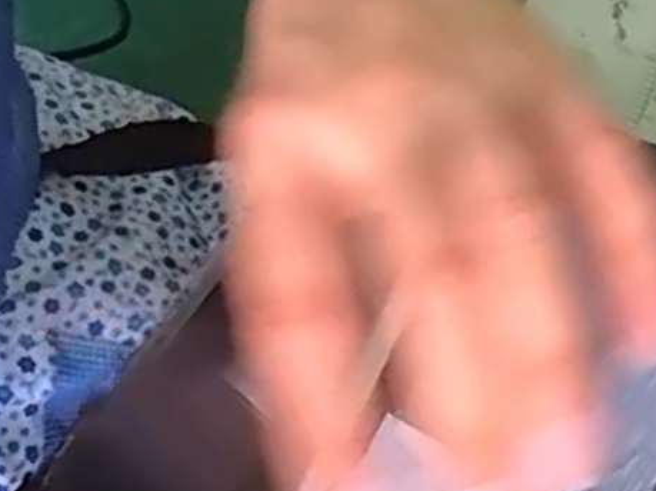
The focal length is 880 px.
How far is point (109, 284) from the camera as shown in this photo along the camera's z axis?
14.83 inches

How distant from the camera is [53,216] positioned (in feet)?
1.27

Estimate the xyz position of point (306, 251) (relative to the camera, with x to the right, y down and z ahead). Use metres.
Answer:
(-0.003, 0.001, 0.181)

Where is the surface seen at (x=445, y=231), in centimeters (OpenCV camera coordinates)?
(2.2, -0.3, 16.2)

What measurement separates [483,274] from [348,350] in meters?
0.03

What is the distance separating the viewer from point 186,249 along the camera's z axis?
0.41 metres

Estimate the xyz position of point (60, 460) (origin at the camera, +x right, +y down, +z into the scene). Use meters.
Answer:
(-0.104, 0.086, 0.377)

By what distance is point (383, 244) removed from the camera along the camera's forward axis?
17.0cm

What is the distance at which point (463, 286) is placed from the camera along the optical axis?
0.528ft

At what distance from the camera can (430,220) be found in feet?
0.54

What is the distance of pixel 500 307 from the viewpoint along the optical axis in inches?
6.26

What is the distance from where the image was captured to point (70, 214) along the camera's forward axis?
0.39 m

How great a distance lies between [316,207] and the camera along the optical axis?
0.593 ft

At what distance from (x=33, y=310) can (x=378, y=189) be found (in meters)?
0.23

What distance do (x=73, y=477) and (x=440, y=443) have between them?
246 millimetres
